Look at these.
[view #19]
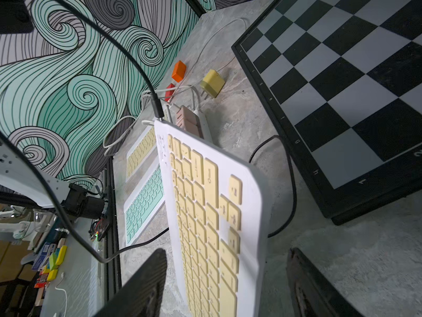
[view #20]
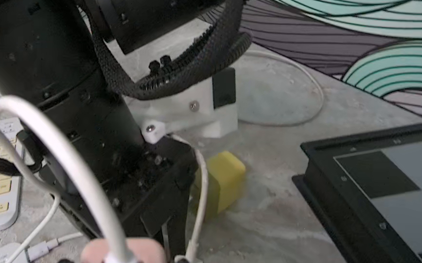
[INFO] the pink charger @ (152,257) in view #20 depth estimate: 3 in
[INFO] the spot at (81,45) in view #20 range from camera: 6 in
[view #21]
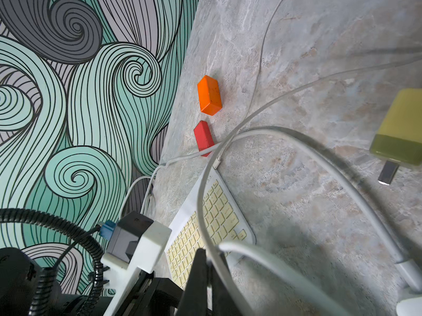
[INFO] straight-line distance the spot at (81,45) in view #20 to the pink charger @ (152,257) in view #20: 4 in
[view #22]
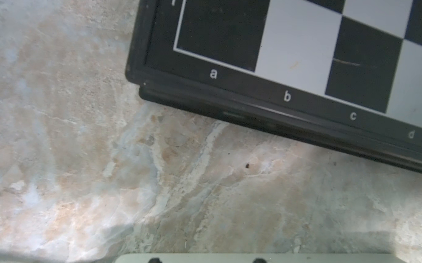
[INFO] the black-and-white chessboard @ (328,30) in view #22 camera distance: 4 in
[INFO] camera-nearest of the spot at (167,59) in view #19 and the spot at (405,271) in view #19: the spot at (405,271) in view #19
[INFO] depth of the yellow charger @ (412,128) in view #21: 5 in
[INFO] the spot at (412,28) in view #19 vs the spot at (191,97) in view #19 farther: the spot at (191,97) in view #19
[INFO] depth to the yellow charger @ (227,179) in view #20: 11 in
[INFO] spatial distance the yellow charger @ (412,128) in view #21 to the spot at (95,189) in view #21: 24 in
